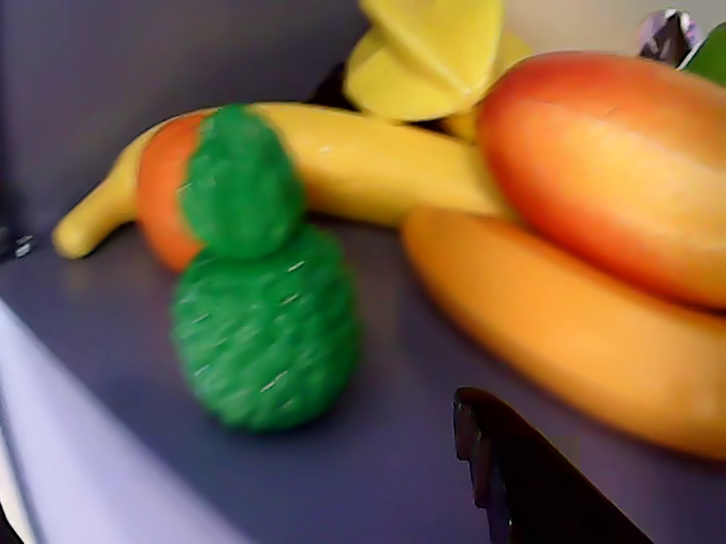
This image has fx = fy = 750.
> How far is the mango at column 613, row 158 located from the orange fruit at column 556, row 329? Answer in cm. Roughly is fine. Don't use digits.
Four centimetres.
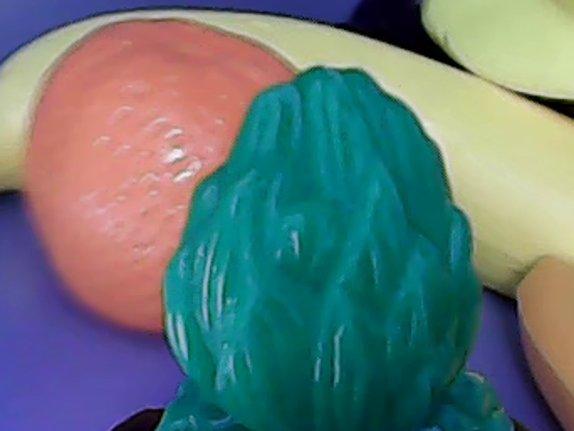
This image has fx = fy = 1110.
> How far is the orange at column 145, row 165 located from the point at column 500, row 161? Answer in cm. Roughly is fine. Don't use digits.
Six centimetres.
